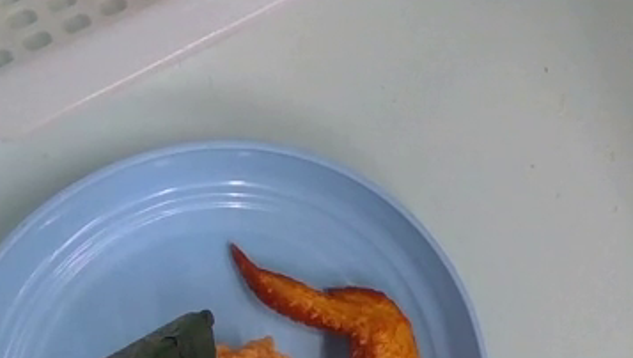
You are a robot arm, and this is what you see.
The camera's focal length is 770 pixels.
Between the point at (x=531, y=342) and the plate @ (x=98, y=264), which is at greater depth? the point at (x=531, y=342)
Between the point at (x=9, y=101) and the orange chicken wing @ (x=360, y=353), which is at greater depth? the orange chicken wing @ (x=360, y=353)
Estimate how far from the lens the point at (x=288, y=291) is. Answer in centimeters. 30.6 centimeters
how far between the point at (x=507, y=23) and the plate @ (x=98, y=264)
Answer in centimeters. 22.4 centimeters
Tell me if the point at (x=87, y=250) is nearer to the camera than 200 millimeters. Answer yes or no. no
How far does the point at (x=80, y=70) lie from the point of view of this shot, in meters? 0.211 meters
